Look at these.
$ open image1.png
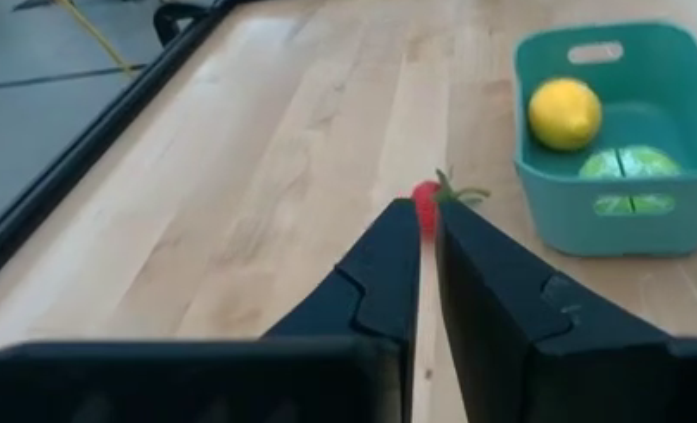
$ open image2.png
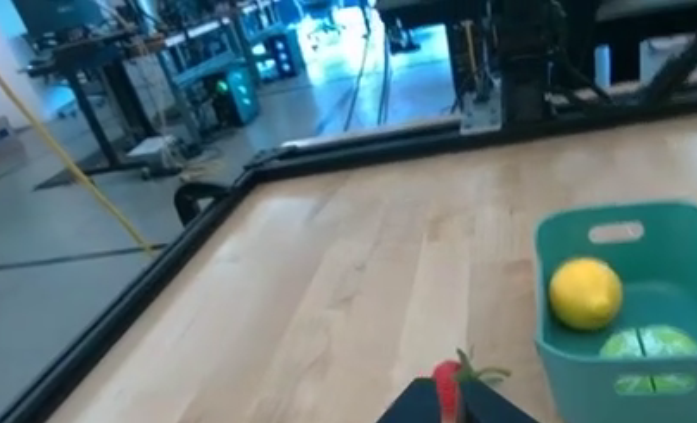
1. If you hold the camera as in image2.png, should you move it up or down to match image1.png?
down
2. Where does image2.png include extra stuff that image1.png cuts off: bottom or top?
top
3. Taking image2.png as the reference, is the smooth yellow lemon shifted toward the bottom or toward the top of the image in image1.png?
toward the top
